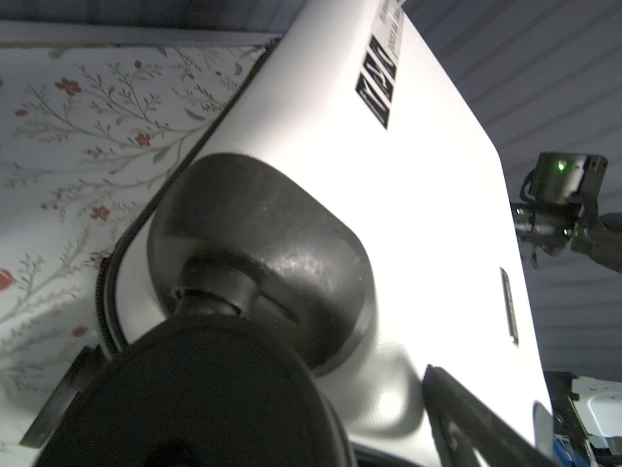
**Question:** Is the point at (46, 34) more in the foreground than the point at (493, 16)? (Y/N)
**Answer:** Y.

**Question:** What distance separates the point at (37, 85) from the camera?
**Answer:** About 0.227 meters.

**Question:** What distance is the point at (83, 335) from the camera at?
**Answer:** 0.201 meters.

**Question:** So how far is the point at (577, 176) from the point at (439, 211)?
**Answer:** approx 0.345 meters

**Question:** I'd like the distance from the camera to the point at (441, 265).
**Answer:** 0.139 meters or so.

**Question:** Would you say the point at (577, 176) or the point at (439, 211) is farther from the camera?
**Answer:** My answer is the point at (577, 176).

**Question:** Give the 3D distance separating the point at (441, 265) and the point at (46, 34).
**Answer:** 0.411 meters

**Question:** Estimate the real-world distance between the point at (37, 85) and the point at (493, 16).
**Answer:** Approximately 0.744 meters.

